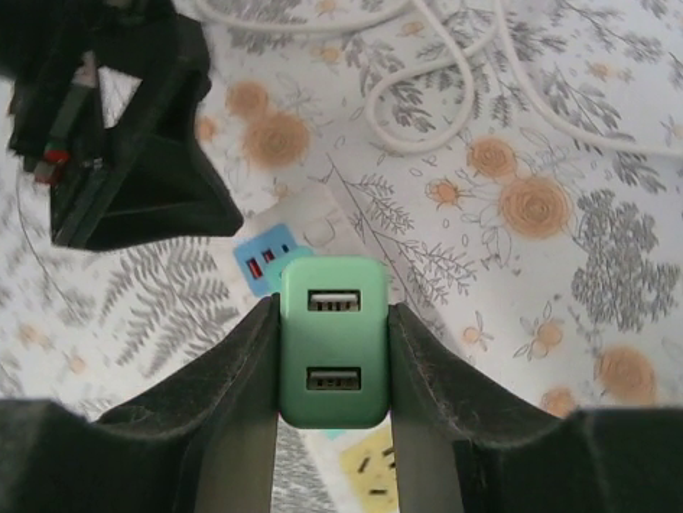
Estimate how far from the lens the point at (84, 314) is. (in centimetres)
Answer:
35.4 centimetres
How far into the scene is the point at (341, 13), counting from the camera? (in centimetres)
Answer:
41.8 centimetres
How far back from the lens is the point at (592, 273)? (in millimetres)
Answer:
322 millimetres
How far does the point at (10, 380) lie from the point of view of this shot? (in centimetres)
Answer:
34.4 centimetres
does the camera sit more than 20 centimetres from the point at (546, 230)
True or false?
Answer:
true
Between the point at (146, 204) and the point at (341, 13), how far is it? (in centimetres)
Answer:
26.3 centimetres
